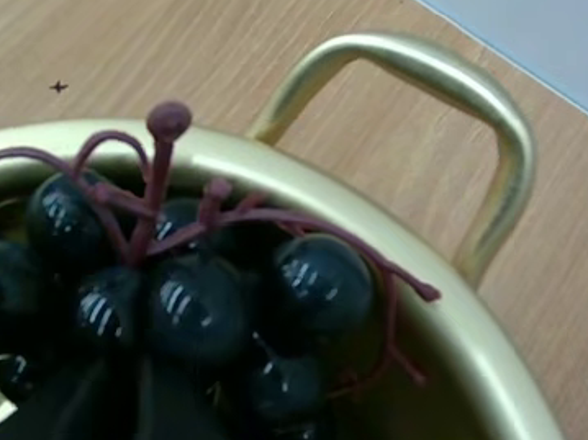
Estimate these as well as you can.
Would the grapes seen at column 164, row 303 be cut away before the middle if you cropped the photo bit by bit from its right side?
No.
Tapping the grapes seen at column 164, row 303 on its left edge sends it which way, toward the centre or away from the centre of the image?
Toward the centre.
